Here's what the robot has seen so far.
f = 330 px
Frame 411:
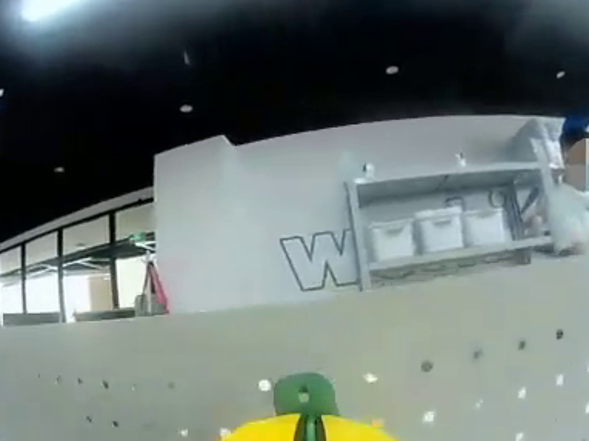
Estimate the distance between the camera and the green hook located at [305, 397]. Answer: 108 mm
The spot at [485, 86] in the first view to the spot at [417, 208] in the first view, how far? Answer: 1331 mm
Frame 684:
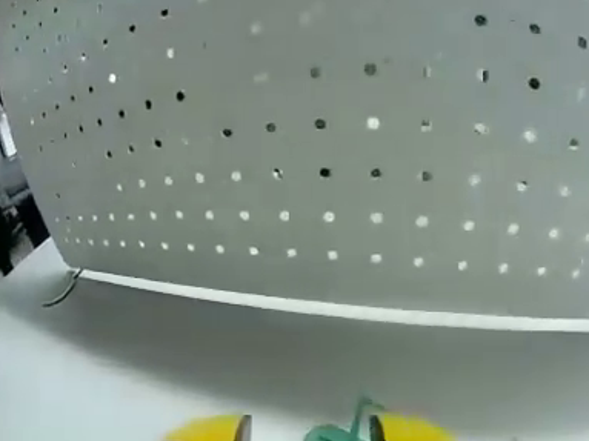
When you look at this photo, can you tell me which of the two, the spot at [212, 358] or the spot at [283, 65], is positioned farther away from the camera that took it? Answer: the spot at [212, 358]
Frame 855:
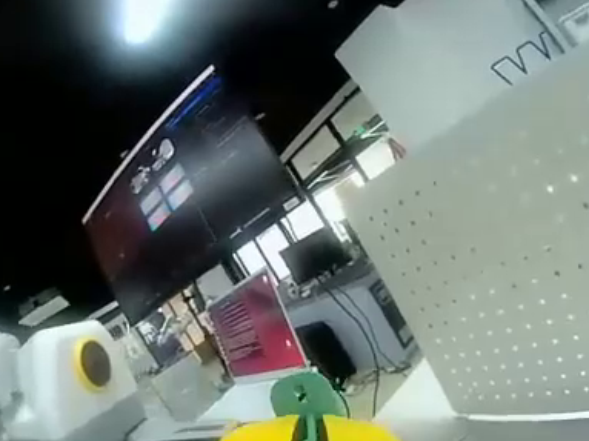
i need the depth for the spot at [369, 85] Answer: 2812 mm
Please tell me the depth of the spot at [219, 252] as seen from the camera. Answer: 659 mm
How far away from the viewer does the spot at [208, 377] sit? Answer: 3932 mm
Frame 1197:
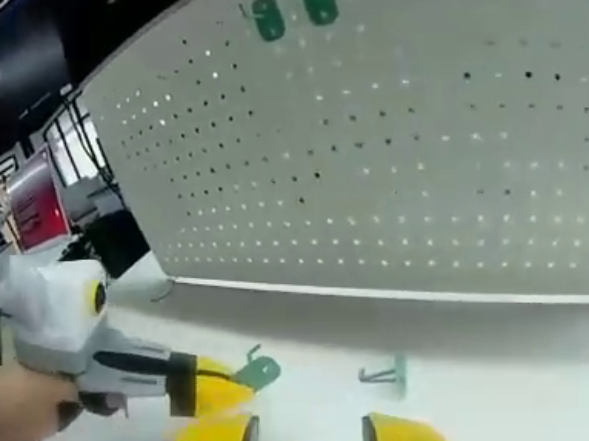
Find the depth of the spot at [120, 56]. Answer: 343 mm
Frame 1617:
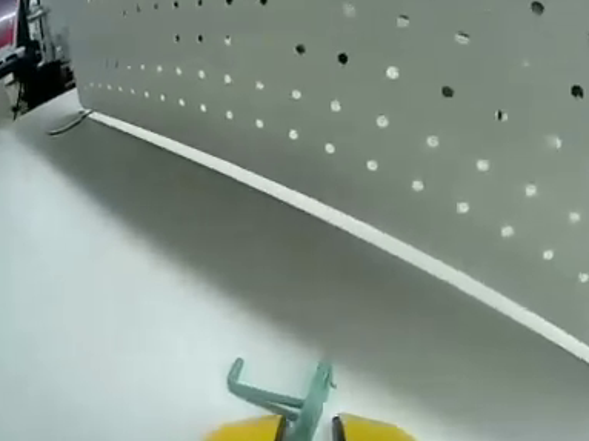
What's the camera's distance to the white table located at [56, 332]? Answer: 132 mm
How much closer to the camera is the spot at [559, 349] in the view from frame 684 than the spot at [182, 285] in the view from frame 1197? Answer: 382 mm
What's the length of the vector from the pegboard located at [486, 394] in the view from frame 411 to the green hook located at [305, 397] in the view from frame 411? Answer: 91 mm
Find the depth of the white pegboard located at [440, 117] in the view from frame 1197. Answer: 241 mm
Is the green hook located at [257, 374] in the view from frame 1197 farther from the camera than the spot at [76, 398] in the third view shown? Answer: yes
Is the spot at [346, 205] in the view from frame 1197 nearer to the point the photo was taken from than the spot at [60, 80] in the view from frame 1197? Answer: yes
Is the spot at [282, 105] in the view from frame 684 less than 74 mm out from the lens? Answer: no
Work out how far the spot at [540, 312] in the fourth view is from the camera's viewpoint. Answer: 255 mm
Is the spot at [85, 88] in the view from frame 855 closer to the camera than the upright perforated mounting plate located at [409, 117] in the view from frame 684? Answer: no
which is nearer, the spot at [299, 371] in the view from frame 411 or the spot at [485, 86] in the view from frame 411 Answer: the spot at [299, 371] in the view from frame 411
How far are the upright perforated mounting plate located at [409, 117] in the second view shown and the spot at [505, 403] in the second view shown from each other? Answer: 159 mm
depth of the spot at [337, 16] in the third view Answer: 2432 mm
